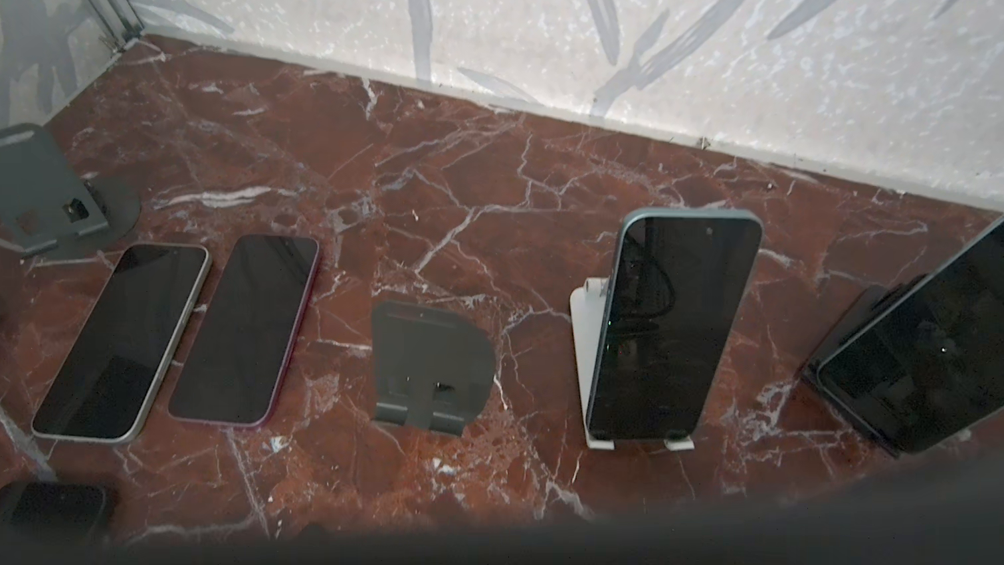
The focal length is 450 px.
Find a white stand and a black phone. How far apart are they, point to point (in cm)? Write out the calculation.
White stand: at (587, 300), depth ≈ 35.2 cm
Black phone: at (238, 361), depth ≈ 32.6 cm
Difference in the image plane ≈ 26.2 cm
Depth difference = 35.2 - 32.6 = 2.6 cm
Distance = √(difference in the image plane² + depth difference²) = √(26.2² + 2.6²) = 26.3 cm
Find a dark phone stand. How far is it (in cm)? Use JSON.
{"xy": [65, 217], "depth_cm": 35.1}
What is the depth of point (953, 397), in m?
0.266
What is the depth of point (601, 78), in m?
0.472
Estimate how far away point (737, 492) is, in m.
0.296
